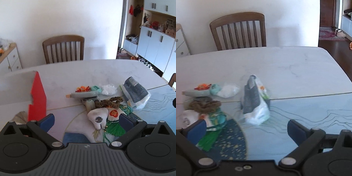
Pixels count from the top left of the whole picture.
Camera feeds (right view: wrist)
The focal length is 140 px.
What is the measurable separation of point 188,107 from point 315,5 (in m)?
1.26

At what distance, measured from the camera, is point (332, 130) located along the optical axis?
27.7cm

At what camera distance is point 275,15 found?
1.10m

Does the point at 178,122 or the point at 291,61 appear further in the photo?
the point at 291,61

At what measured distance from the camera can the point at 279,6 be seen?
1047 millimetres

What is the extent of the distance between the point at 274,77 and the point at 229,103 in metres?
0.15

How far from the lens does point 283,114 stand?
1.057ft

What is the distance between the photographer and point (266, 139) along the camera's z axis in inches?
10.96

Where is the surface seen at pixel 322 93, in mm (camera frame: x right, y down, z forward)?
(162, 14, 360)

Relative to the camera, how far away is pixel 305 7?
105.0 centimetres

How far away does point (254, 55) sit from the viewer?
0.53m

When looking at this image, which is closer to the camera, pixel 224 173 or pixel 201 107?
pixel 224 173

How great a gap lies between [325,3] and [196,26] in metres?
2.54

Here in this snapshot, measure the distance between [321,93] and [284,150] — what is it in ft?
0.62

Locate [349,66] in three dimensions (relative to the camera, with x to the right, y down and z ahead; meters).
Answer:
(1.223, -0.299, 1.721)

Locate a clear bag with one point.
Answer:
(254,101)

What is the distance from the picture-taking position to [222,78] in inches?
17.34

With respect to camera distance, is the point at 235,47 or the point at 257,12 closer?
the point at 257,12
